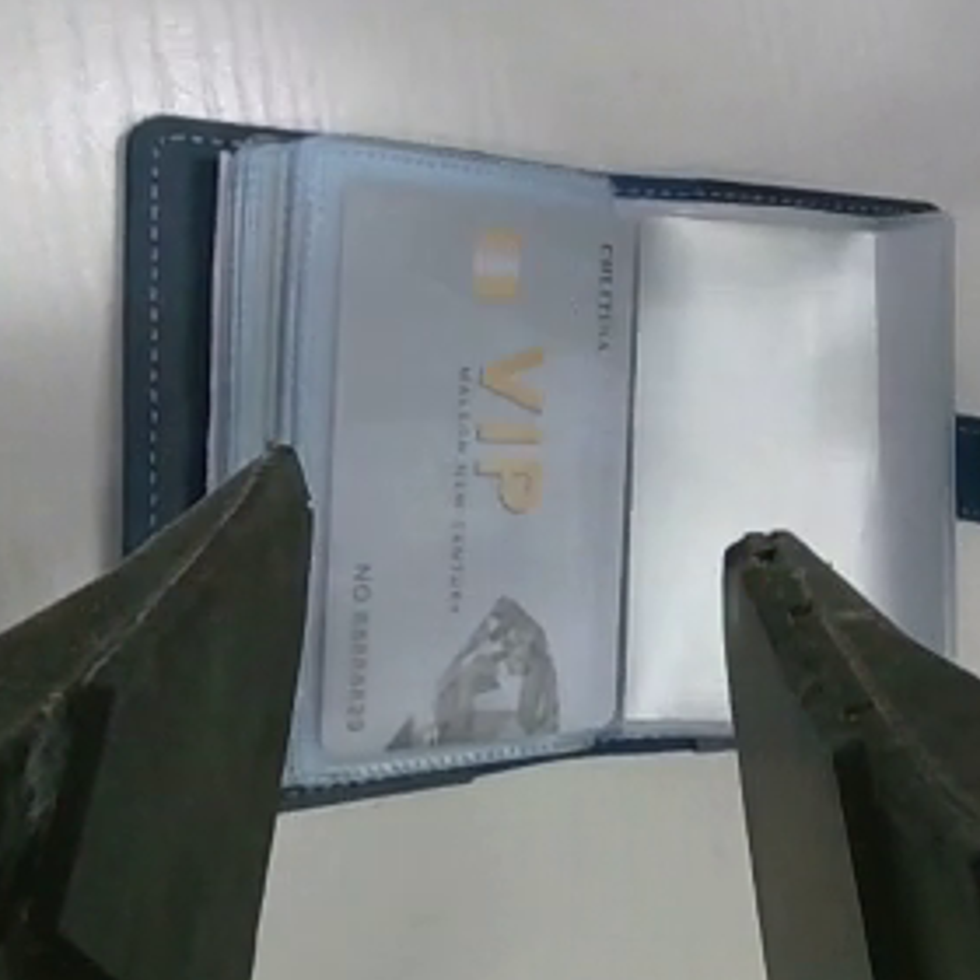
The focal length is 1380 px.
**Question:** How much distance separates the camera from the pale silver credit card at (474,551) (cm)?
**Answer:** about 21.3 cm

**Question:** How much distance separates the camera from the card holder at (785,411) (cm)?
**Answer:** about 26.7 cm

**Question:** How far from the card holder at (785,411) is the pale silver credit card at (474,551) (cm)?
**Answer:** about 8.1 cm

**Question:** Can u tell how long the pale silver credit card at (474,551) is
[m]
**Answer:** about 0.087 m

